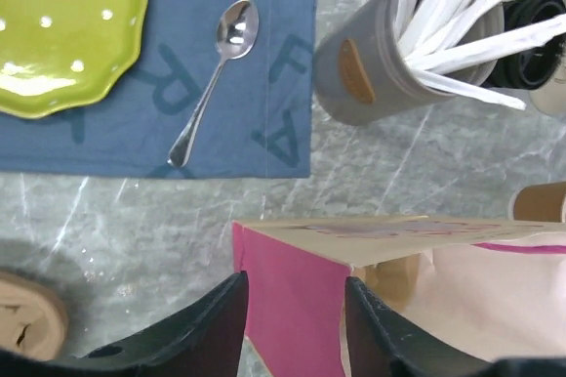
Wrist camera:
Distance of the paper bag seen at x=498, y=288 from the gripper fingertips? [mm] Just the number. 257
Fingertips: closer than 200 mm to the green plate seen at x=65, y=49? No
At what distance from the camera does the spoon seen at x=237, y=29 appear? [mm] Just the number. 365
Tell me if the spoon seen at x=237, y=29 is further right than the fingers. No
